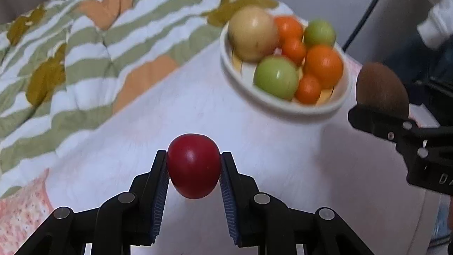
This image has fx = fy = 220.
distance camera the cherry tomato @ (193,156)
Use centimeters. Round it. It's about 10 centimeters away.
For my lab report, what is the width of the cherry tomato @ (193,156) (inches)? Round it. Something like 1 inch.
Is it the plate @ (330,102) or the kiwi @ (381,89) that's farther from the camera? The plate sits farther back.
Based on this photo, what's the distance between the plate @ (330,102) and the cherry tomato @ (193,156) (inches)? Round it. They're about 9 inches apart.
